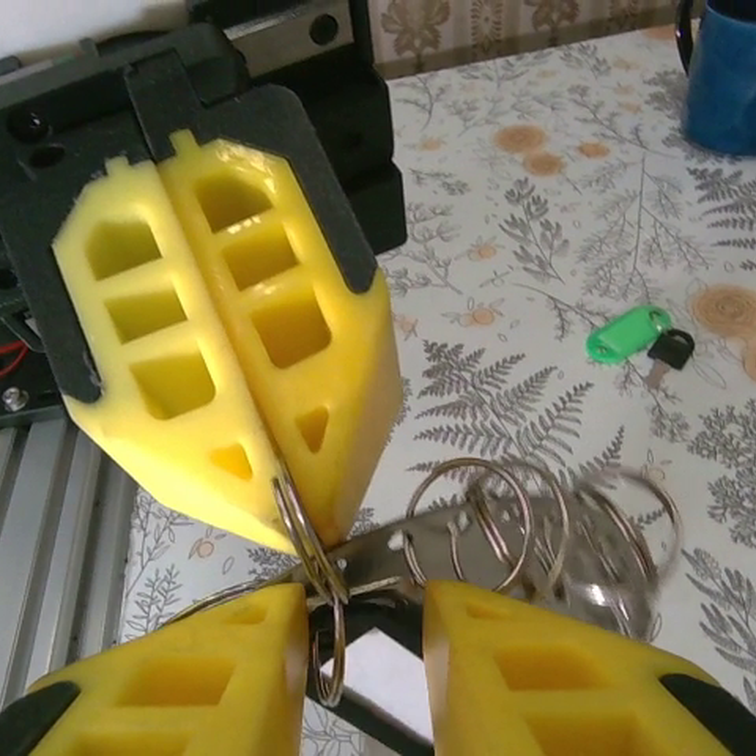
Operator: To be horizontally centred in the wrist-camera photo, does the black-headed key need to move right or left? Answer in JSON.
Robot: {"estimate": "left"}
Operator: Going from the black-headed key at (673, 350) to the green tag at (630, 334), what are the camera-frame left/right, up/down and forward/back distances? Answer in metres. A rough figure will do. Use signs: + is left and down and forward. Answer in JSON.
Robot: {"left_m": 0.02, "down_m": -0.01, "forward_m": 0.01}
